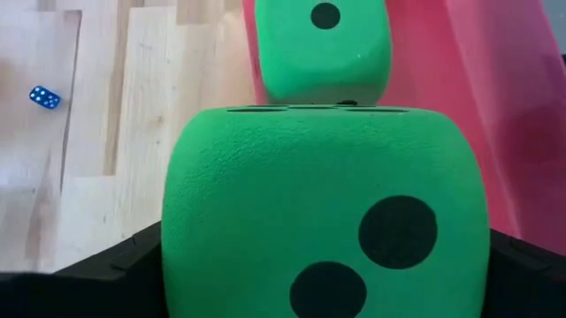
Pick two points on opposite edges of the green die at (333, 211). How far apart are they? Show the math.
Actual size ≈ 7.4 cm
Edge pixels: (163, 211), (486, 211)
Apparent size = 486 − 163 = 323 px
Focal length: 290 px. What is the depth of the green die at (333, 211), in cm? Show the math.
Distance = focal length × actual size ÷ apparent size = 290 × 7.4 ÷ 323 = 6.6 cm
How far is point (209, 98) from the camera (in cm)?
24.1
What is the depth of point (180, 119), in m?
0.238
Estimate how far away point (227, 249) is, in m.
0.064
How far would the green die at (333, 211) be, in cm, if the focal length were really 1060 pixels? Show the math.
Distance = focal length × actual size ÷ apparent size = 1060 × 7.4 ÷ 323 = 24.3 cm
